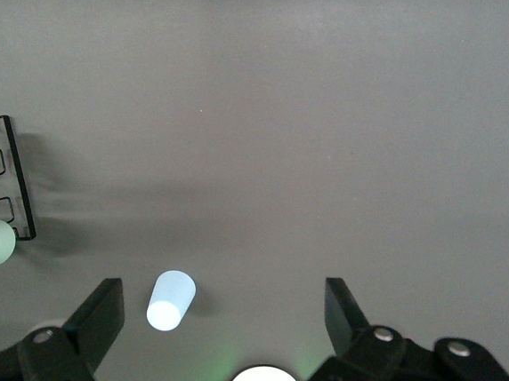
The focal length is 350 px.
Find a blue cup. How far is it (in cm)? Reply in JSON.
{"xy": [170, 300], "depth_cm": 56.4}
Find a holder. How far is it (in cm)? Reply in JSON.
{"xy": [20, 188], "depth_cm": 60.9}
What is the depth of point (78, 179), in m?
0.60
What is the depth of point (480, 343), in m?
0.64
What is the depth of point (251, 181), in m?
0.59
